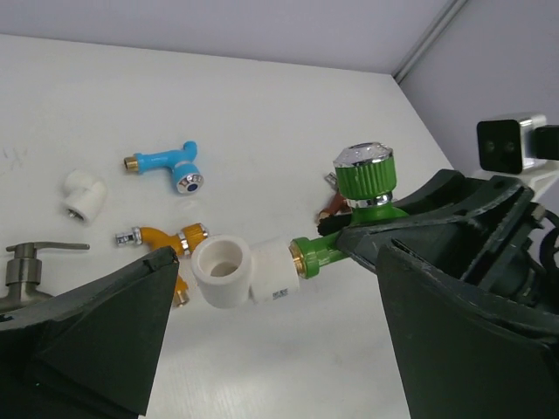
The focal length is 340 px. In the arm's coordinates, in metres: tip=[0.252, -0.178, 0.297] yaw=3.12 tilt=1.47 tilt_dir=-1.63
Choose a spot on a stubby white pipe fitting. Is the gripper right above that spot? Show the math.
Stubby white pipe fitting: at (236, 272)
Spot straight below the gripper: (232, 306)
Offset right in the picture ~ -0.004 m
Offset up in the picture ~ 0.014 m
Picture right, in the arm's axes = (cos(yaw), sin(yaw)) = (cos(3.12), sin(3.12)) = (-1.000, 0.022)
Picture up, in the arm's axes = (-sin(yaw), cos(yaw)) = (-0.022, -1.000)
Move = offset right * picture right + offset up * picture up = -0.004 * (-1.000, 0.022) + 0.014 * (-0.022, -1.000) = (0.004, -0.014) m
Target = tip + move = (0.252, -0.178) + (0.004, -0.014) = (0.256, -0.192) m
Length of the move = sqrt(0.004**2 + (-0.014)**2) = 0.015 m
Lined up (within 0.02 m)? 0.015 < 0.02, so yes
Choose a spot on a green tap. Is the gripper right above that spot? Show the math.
Green tap: at (365, 169)
Spot straight below the gripper: (232, 306)
Offset right in the picture ~ 0.059 m
Offset up in the picture ~ 0.072 m
Picture right, in the arm's axes = (cos(yaw), sin(yaw)) = (cos(3.12), sin(3.12)) = (-1.000, 0.022)
Picture up, in the arm's axes = (-sin(yaw), cos(yaw)) = (-0.022, -1.000)
Move = offset right * picture right + offset up * picture up = 0.059 * (-1.000, 0.022) + 0.072 * (-0.022, -1.000) = (-0.061, -0.071) m
Target = tip + move = (0.252, -0.178) + (-0.061, -0.071) = (0.191, -0.249) m
Length of the move = sqrt((-0.061)**2 + (-0.071)**2) = 0.094 m
Lined up (within 0.02 m)? 0.094 >= 0.02, so no
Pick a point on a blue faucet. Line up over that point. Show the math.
Blue faucet: at (187, 178)
Spot straight below the gripper: (232, 306)
Offset right in the picture ~ -0.034 m
Offset up in the picture ~ 0.222 m
Picture right, in the arm's axes = (cos(yaw), sin(yaw)) = (cos(3.12), sin(3.12)) = (-1.000, 0.022)
Picture up, in the arm's axes = (-sin(yaw), cos(yaw)) = (-0.022, -1.000)
Move = offset right * picture right + offset up * picture up = -0.034 * (-1.000, 0.022) + 0.222 * (-0.022, -1.000) = (0.029, -0.223) m
Target = tip + move = (0.252, -0.178) + (0.029, -0.223) = (0.281, -0.401) m
Length of the move = sqrt(0.029**2 + (-0.223)**2) = 0.225 m
Lined up before the move (within 0.02 m)? 0.225 >= 0.02, so no
